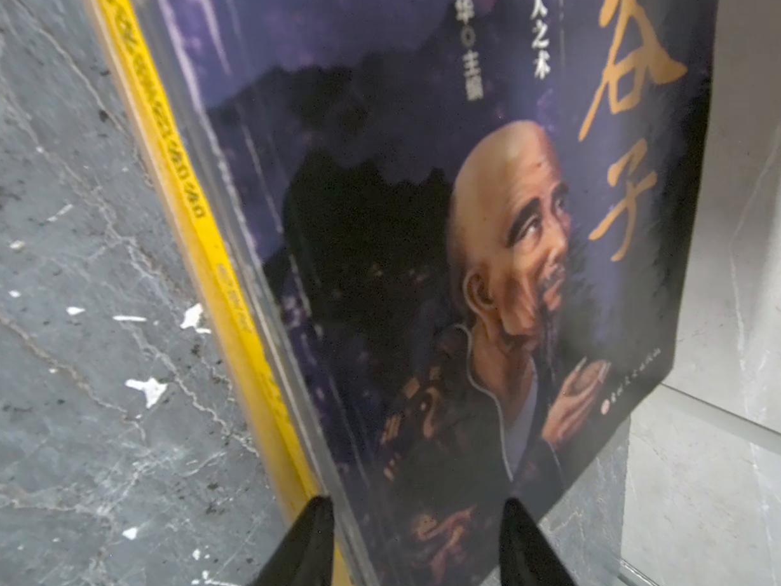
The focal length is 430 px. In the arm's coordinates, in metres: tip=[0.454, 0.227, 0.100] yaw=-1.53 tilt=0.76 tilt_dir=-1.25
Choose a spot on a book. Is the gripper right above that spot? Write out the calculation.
Book: pixel (416, 75)
Spot straight below the gripper: (396, 491)
Offset right in the image ≈ 0.003 m
Offset up in the image ≈ 0.086 m
Image right, in the arm's axes = (cos(yaw), sin(yaw)) = (cos(-1.53), sin(-1.53)) = (0.041, -0.999)
Image up, in the arm's axes = (-sin(yaw), cos(yaw)) = (0.999, 0.041)
Move = offset right × image right + offset up × image up = 0.003 × (0.041, -0.999) + 0.086 × (0.999, 0.041) = (0.086, 0.001) m
Target = tip + move = (0.454, 0.227) + (0.086, 0.001) = (0.540, 0.228) m
Length of the move = √(0.086² + 0.001²) = 0.086 m
Lined up (within 0.02 m)? 0.086 ≥ 0.02, so no
